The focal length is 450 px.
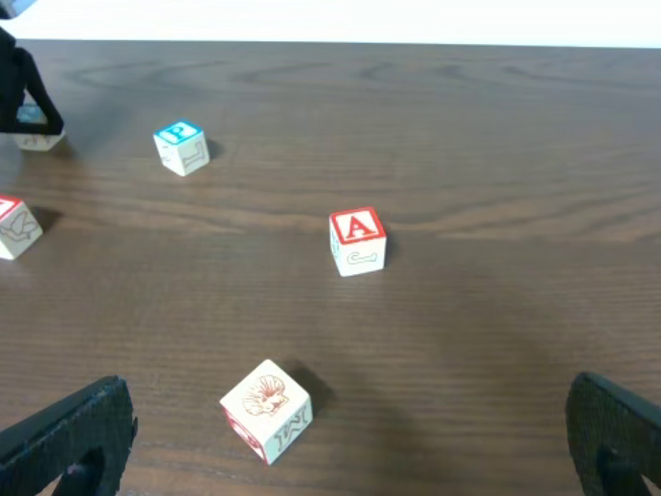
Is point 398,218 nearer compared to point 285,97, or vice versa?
point 398,218

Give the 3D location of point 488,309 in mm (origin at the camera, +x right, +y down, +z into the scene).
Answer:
(98, 38, 274)

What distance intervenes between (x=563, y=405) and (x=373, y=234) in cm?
14.0

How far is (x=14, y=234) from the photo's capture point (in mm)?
308

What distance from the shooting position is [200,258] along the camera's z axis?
30.9 centimetres

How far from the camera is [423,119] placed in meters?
0.43

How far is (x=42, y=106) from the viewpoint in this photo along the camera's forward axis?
372mm

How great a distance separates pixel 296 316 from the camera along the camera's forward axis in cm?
27.4

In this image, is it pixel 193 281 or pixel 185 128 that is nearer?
pixel 193 281

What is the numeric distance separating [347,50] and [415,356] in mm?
419

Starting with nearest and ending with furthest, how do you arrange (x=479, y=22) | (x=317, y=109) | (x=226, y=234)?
(x=226, y=234), (x=317, y=109), (x=479, y=22)

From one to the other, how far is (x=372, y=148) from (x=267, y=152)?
9.3 centimetres

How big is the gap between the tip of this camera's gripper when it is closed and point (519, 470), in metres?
0.16

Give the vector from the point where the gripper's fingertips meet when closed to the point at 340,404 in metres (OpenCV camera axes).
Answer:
(0.003, 0.047, 0.139)

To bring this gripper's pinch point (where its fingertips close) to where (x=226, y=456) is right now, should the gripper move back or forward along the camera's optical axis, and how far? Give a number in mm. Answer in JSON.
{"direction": "forward", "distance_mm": 123}

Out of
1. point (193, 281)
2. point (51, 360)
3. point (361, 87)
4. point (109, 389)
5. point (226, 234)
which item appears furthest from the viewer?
point (361, 87)

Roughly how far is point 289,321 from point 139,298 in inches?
3.88

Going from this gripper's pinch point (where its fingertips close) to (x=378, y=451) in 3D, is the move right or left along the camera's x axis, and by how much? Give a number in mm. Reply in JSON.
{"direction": "right", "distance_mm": 21}

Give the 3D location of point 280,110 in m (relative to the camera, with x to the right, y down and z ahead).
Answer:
(-0.049, -0.136, 0.444)

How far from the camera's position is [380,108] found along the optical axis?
44.5 centimetres

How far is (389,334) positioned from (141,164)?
26.3 cm

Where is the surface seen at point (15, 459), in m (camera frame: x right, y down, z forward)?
(-0.048, 0.032, 0.069)

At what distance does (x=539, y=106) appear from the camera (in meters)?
0.44

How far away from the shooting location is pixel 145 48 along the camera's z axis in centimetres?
55.8

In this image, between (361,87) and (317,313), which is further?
(361,87)

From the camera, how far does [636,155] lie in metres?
0.38

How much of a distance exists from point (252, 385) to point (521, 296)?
0.17m
